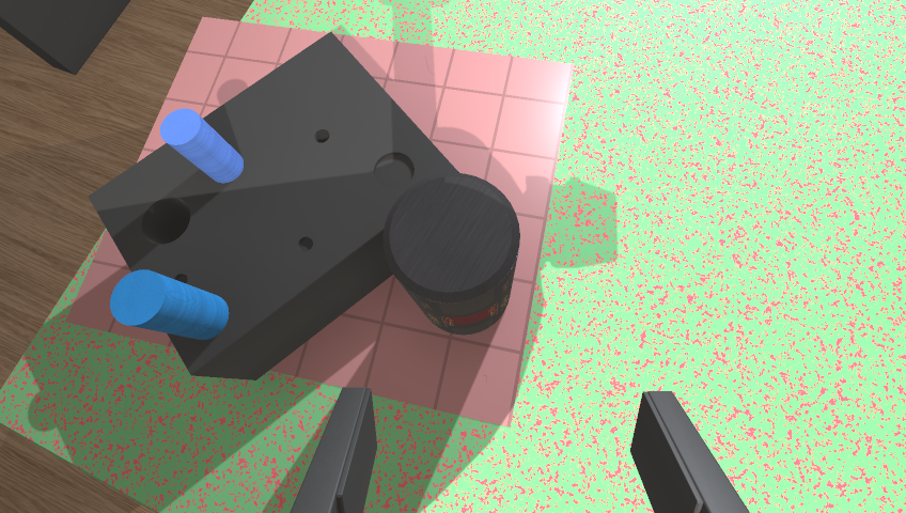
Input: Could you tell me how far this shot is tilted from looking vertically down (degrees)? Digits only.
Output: 18
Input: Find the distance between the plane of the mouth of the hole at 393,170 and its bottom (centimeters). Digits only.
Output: 0.3
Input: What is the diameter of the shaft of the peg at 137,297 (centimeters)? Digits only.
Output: 2.6
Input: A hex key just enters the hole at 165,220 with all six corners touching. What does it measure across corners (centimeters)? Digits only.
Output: 3.1
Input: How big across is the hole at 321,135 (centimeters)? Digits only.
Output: 1.0
